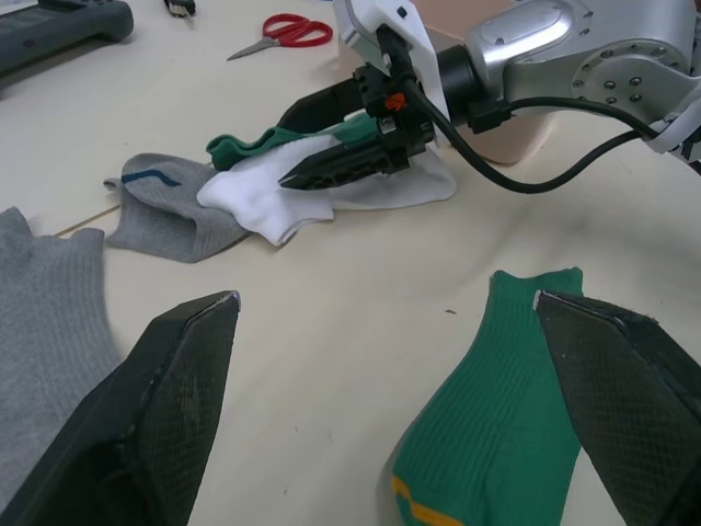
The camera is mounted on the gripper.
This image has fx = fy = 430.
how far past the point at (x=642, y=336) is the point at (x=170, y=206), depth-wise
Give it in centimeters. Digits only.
20.4

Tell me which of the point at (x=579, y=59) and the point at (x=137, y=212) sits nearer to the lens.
point at (x=579, y=59)

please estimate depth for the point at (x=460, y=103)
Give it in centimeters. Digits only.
26.7

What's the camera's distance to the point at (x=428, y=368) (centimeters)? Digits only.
25.1

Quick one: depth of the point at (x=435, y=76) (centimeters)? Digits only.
24.5

